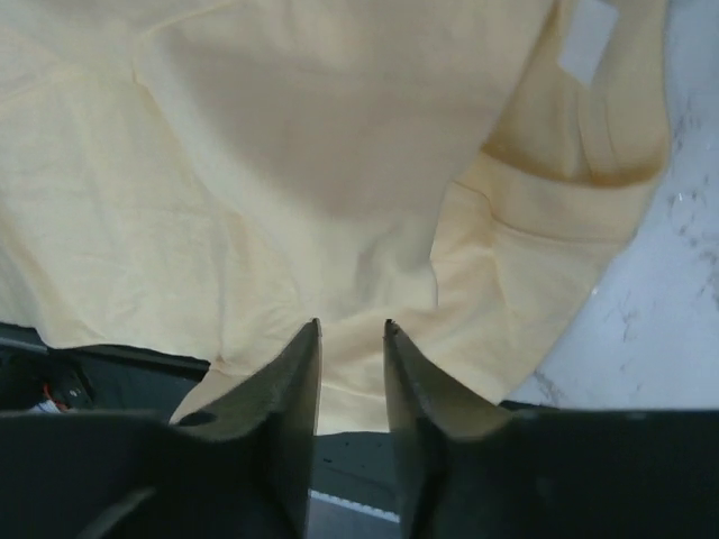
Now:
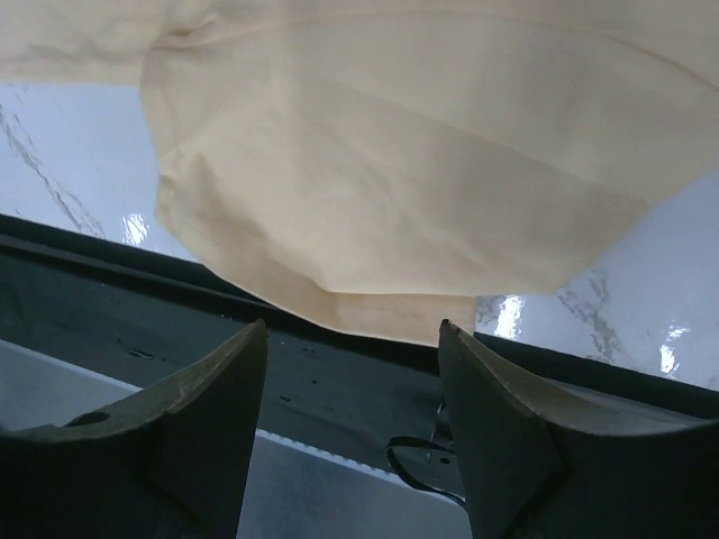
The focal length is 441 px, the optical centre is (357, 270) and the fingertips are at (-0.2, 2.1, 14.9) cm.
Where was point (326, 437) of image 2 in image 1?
[364, 492]
